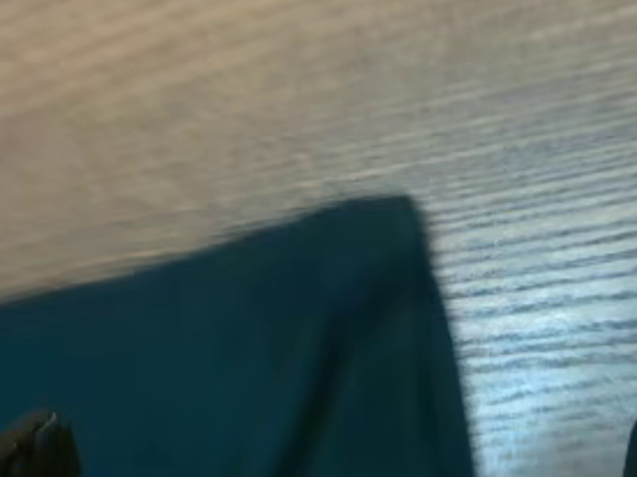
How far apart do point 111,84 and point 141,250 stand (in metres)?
0.06

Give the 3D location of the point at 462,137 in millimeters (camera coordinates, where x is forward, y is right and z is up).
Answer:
(202, 40, 28)

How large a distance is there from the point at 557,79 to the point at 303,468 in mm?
121

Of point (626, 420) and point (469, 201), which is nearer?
point (626, 420)

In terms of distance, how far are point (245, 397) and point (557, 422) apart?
7.9cm

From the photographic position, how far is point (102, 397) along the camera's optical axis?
21.5 centimetres

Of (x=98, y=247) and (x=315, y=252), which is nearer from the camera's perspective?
(x=315, y=252)

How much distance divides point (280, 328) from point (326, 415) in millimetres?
26

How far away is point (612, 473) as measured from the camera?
6.63 inches

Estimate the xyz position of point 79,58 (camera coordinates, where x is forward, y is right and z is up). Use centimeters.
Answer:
(25.4, -8.1, 6.2)

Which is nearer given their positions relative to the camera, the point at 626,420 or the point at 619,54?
the point at 626,420

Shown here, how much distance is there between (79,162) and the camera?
0.24 meters

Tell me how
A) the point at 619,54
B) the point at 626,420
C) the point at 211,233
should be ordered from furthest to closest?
the point at 211,233 → the point at 619,54 → the point at 626,420

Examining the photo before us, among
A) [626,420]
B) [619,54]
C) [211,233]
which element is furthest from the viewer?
[211,233]

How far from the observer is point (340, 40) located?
0.22 m

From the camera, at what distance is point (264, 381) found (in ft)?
0.66

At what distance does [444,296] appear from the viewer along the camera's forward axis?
7.54 inches

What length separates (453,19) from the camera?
0.696 ft

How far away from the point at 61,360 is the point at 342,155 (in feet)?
0.33

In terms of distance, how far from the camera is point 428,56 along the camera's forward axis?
8.33 inches

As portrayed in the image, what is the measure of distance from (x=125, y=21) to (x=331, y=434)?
0.15 meters

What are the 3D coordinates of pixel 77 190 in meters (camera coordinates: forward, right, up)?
(0.238, -0.075, 0.016)

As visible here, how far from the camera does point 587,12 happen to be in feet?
0.66
